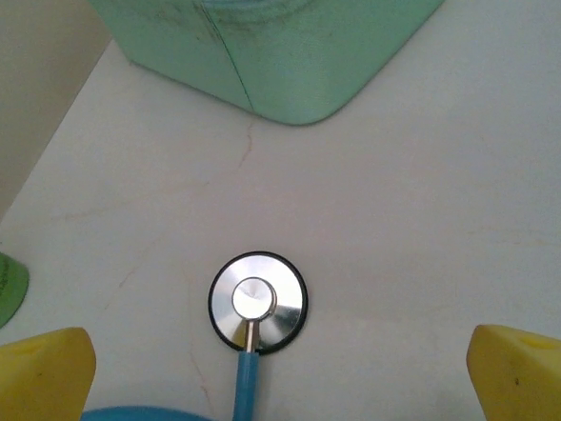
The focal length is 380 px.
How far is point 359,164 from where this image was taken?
20.2 cm

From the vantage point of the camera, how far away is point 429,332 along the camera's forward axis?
0.15 meters

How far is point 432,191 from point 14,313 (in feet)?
0.79

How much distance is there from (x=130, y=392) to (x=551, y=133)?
9.17 inches

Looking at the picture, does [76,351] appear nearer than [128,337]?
Yes

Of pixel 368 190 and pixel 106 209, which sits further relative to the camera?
pixel 106 209

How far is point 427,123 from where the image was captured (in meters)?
0.20

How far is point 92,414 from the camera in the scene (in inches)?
6.04

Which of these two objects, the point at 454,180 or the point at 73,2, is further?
the point at 73,2

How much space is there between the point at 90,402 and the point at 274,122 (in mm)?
180

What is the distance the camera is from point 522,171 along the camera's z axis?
174mm

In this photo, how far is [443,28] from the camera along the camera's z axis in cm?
23.9

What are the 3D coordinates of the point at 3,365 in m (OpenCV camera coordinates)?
(-0.054, 0.030, 0.071)

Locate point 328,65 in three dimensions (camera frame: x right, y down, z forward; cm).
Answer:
(2.5, -7.7, 19.8)

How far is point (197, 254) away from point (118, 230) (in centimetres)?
6.1

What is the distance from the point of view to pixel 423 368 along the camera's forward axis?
14.4 centimetres

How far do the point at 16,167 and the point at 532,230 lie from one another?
1.306 ft

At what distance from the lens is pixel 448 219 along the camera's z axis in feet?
0.56

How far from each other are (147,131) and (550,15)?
0.27 meters

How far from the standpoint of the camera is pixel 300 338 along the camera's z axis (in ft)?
0.53

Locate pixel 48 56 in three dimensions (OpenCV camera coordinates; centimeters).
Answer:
(-23.7, -15.7, 37.1)

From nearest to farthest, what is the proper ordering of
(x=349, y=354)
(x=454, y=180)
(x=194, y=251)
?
(x=349, y=354) < (x=454, y=180) < (x=194, y=251)

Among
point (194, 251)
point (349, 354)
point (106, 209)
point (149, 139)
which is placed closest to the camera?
point (349, 354)
